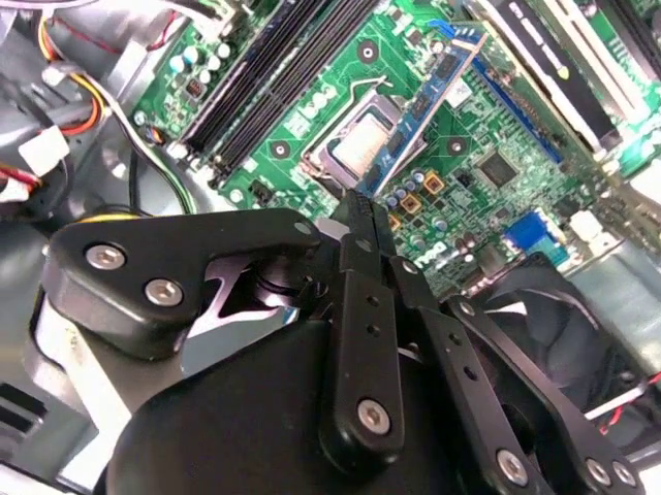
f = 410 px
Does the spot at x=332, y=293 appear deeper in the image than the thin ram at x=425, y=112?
No
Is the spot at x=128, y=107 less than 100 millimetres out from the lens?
No
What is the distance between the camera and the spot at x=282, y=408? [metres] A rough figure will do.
0.07 metres
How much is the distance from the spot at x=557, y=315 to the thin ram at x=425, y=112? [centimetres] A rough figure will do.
11 centimetres
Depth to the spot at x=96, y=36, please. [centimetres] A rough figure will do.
24 centimetres
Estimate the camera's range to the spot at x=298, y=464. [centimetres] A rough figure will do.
6 centimetres
